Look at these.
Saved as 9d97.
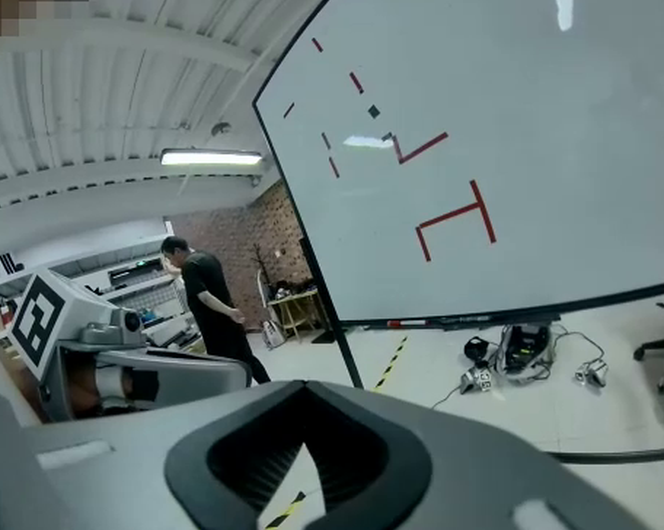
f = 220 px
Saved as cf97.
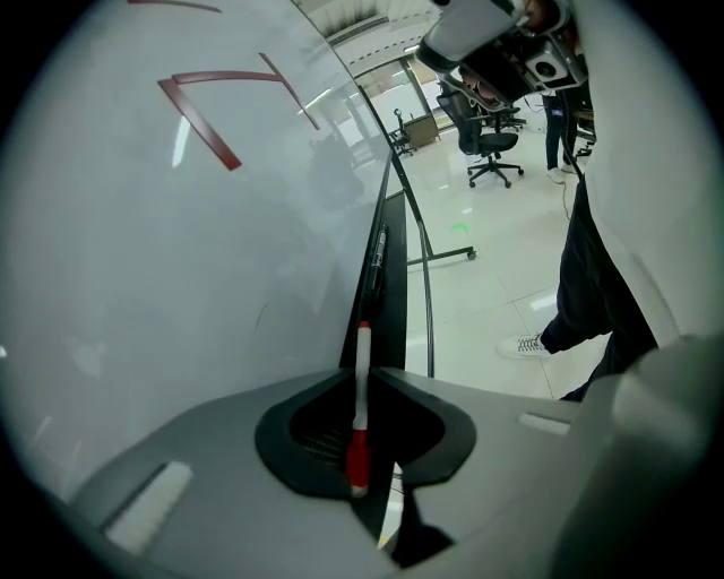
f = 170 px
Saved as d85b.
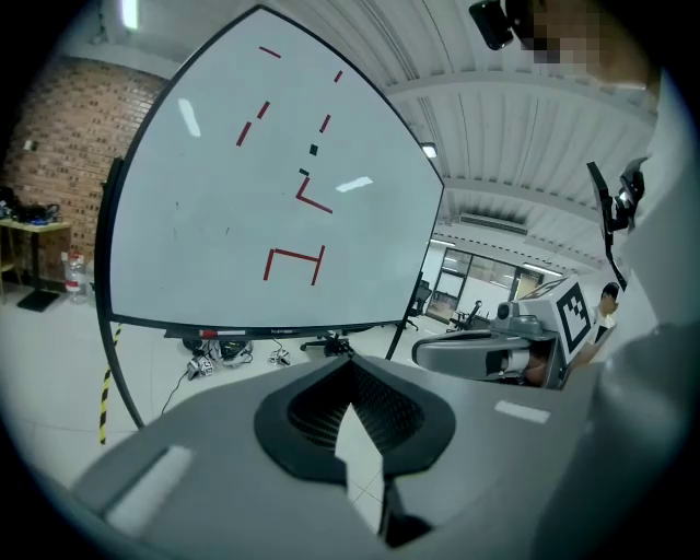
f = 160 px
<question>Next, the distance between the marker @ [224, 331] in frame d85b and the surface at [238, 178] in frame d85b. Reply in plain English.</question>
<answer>The estimated distance from the surface at [238, 178] in frame d85b to the marker @ [224, 331] in frame d85b is 0.35 m.</answer>
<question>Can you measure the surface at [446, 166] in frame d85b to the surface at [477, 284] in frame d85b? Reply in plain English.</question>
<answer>The real-world distance between the surface at [446, 166] in frame d85b and the surface at [477, 284] in frame d85b is approximately 3.91 m.</answer>
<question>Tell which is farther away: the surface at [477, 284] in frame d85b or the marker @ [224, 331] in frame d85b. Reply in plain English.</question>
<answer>In terms of distance to the camera, between the surface at [477, 284] in frame d85b and the marker @ [224, 331] in frame d85b the larger belongs to the surface at [477, 284] in frame d85b.</answer>
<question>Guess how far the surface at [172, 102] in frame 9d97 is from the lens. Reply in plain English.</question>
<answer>The photo places the surface at [172, 102] in frame 9d97 at a depth of 1.47 m.</answer>
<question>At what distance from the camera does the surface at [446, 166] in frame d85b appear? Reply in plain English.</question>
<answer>The surface at [446, 166] in frame d85b appears at a camera distance of 2.02 m.</answer>
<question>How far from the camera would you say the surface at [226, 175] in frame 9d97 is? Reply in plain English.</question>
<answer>Seen from the camera, the surface at [226, 175] in frame 9d97 lies at a depth of 3.33 m.</answer>
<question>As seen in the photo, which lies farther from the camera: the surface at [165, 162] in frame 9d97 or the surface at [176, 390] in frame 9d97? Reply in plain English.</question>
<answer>Of the surface at [165, 162] in frame 9d97 and the surface at [176, 390] in frame 9d97, the more remote from the camera is the surface at [165, 162] in frame 9d97.</answer>
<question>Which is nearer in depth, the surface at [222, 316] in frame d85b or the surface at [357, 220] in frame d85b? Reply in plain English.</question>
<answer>In the depth comparison of the surface at [222, 316] in frame d85b and the surface at [357, 220] in frame d85b, the closer one is the surface at [222, 316] in frame d85b.</answer>
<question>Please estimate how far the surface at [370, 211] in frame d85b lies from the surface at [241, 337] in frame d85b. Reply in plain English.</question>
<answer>Taking depth into account, the surface at [370, 211] in frame d85b and the surface at [241, 337] in frame d85b are 0.55 m apart.</answer>
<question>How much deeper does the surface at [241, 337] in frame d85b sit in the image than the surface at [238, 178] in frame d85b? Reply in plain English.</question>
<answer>The front-to-back separation from the surface at [238, 178] in frame d85b back to the surface at [241, 337] in frame d85b is 0.07 m.</answer>
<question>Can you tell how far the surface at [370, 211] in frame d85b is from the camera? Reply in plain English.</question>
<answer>By my estimate, the surface at [370, 211] in frame d85b is 0.55 m from the camera.</answer>
